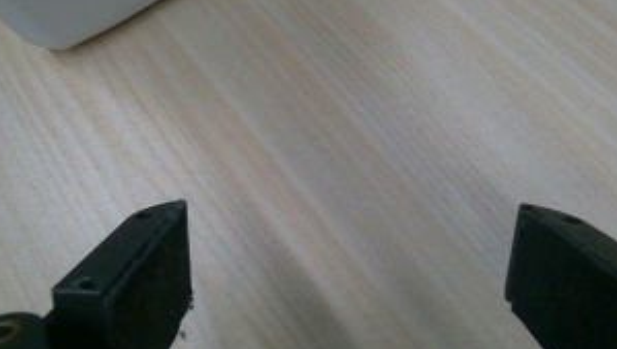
[request] What's the distance from my viewpoint to pixel (x=556, y=131)? Report lengths in inches.
[reply] 6
[request] Work out how far pixel (x=46, y=89) is from the camera's viewpoint. Report lengths in inches.
[reply] 6
[request] Is pixel (x=349, y=141) in excess of 3.5 inches from the lens? Reply YES or NO.
[reply] YES
[request] In this picture, how far from the camera is pixel (x=587, y=110)? Report lengths in inches.
[reply] 6
[request] What distance separates pixel (x=479, y=209) from the camera? Report lengths in inches.
[reply] 5
[request] Who is nearer to the camera, pixel (x=128, y=236) or pixel (x=403, y=252)?
[reply] pixel (x=128, y=236)
[request] Q: distance between pixel (x=349, y=141) and pixel (x=479, y=209)? Report lengths in inches.
[reply] 2
